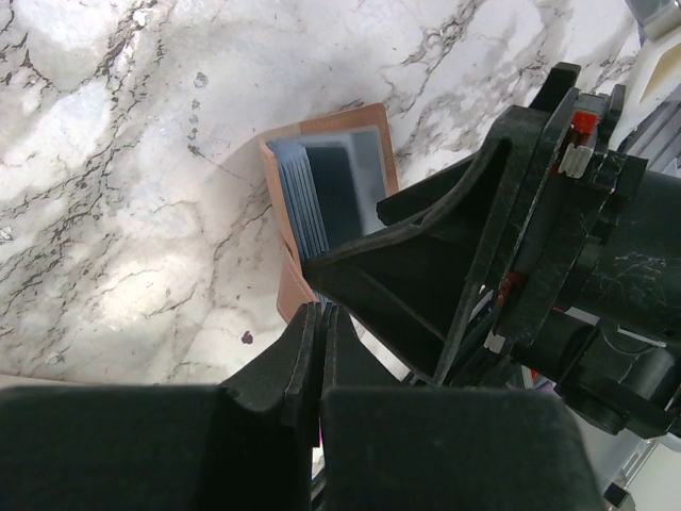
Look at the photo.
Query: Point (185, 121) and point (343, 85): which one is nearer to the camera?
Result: Closer: point (185, 121)
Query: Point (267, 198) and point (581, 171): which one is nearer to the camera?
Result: Closer: point (581, 171)
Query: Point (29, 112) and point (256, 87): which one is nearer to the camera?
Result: Closer: point (29, 112)
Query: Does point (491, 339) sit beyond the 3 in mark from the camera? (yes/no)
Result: yes
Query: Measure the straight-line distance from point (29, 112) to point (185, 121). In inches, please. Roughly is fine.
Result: Around 3 in, point to point.
